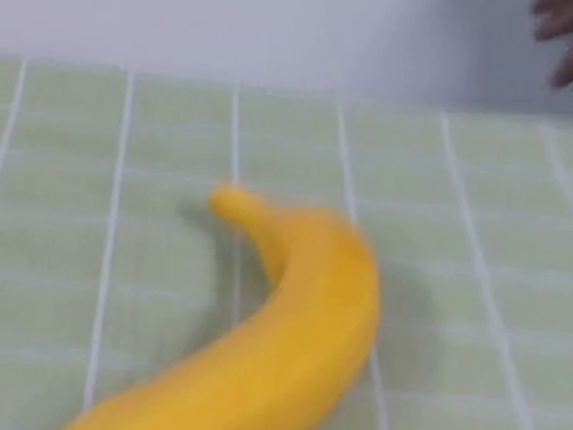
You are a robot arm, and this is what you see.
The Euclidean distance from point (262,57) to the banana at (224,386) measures 0.436 metres.
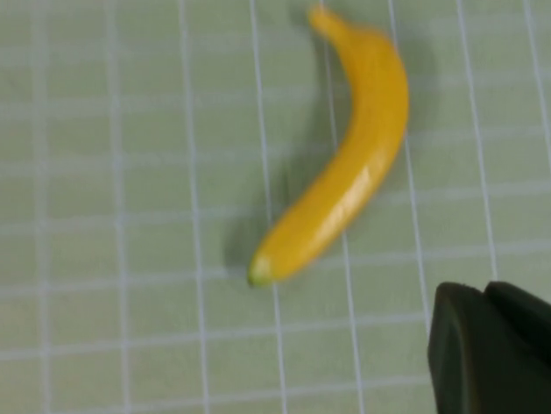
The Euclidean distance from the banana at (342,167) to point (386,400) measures 0.137 metres.
